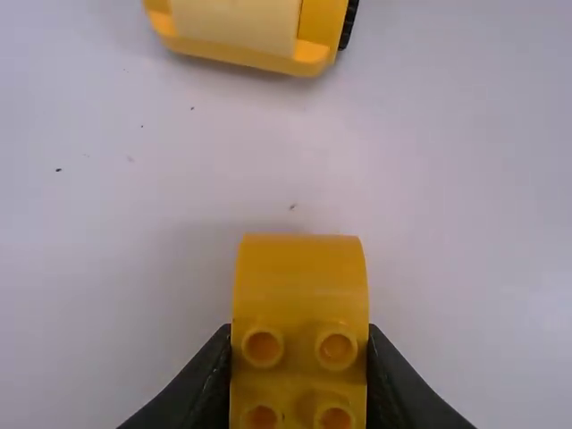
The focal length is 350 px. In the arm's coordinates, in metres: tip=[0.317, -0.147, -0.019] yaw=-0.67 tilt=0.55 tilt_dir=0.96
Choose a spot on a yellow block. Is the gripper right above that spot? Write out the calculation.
Yellow block: at (299, 288)
Spot straight below the gripper: (295, 344)
Offset right in the picture ~ 0.002 m
Offset up in the picture ~ 0.017 m
Picture right, in the arm's axes = (cos(yaw), sin(yaw)) = (cos(-0.67), sin(-0.67)) = (0.784, -0.621)
Picture up, in the arm's axes = (-sin(yaw), cos(yaw)) = (0.621, 0.784)
Move = offset right * picture right + offset up * picture up = 0.002 * (0.784, -0.621) + 0.017 * (0.621, 0.784) = (0.012, 0.012) m
Target = tip + move = (0.317, -0.147) + (0.012, 0.012) = (0.329, -0.135) m
Distance to move = sqrt(0.012**2 + 0.012**2) = 0.017 m
Lined up (within 0.02 m)? 0.017 < 0.02, so yes
